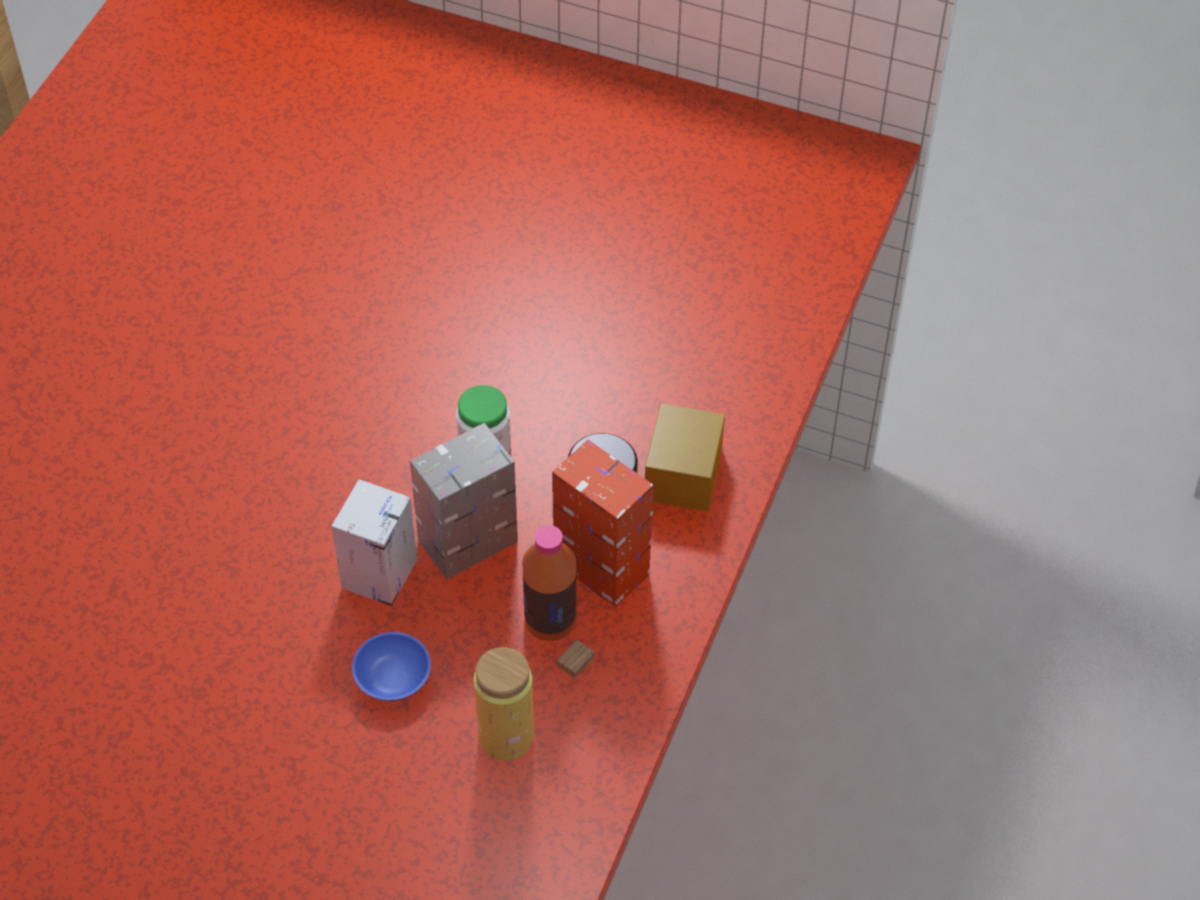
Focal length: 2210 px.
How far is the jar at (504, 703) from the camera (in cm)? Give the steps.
Real size ~ 6.0 cm
Edge pixels: (476, 705), (532, 702)
Apparent size = sqrt((532 - 476)**2 + (705 - 702)**2) = 56 px
Distance from the camera = focal length * real size / apparent size = 2210 * 6.0 / 56 = 236.8 cm
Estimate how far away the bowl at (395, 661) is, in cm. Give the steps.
Real size ~ 8.4 cm
Edge pixels: (365, 692), (417, 640)
Apparent size = sqrt((417 - 365)**2 + (692 - 640)**2) = 74 px
Distance from the camera = focal length * real size / apparent size = 2210 * 8.4 / 74 = 250.9 cm
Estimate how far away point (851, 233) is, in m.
2.907
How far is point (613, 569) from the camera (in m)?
2.501
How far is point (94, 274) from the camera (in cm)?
285.6
